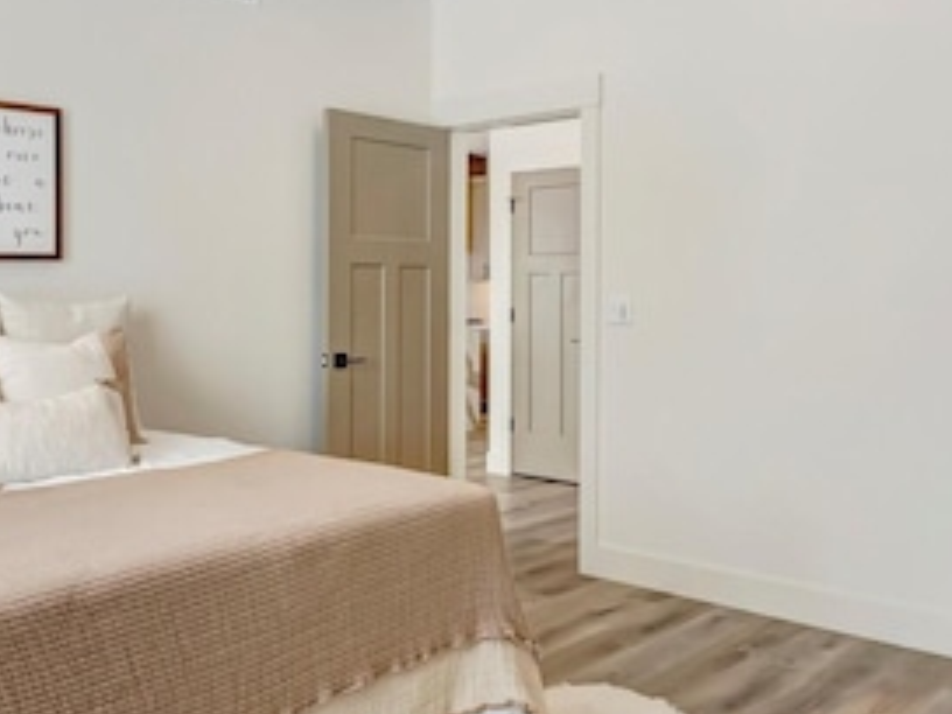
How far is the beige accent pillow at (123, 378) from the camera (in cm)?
327.7
